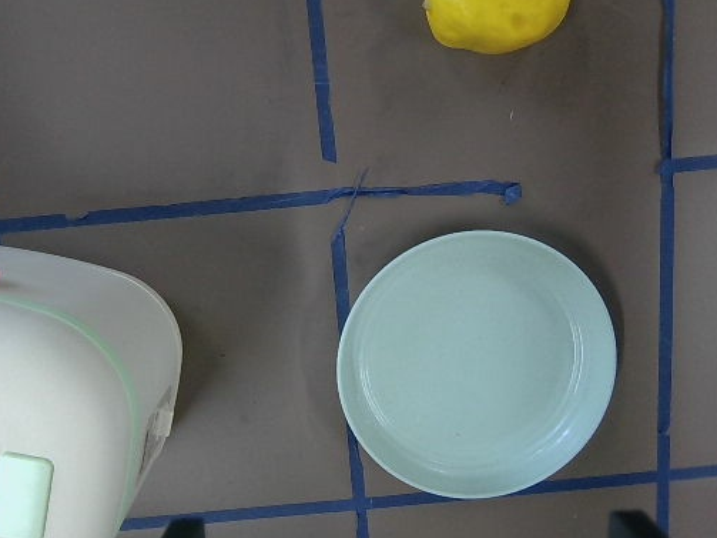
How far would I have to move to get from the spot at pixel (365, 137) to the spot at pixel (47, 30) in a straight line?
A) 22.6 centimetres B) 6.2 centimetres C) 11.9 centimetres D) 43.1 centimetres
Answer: A)
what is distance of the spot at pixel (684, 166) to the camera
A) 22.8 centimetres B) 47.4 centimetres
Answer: B)
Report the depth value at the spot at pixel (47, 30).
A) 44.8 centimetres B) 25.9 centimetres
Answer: A)
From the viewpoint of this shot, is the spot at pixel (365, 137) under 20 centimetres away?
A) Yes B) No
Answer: B)
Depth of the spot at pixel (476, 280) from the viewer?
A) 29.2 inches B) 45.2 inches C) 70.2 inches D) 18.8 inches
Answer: D)
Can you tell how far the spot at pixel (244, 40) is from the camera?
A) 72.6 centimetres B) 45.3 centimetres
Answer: B)
